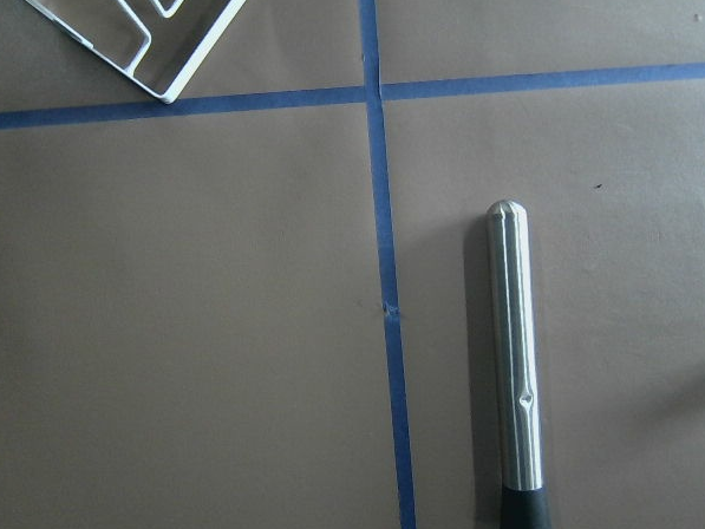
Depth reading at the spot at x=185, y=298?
About 33.8cm.

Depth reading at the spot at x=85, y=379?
About 33.8cm.

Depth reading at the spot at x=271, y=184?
About 33.7cm.

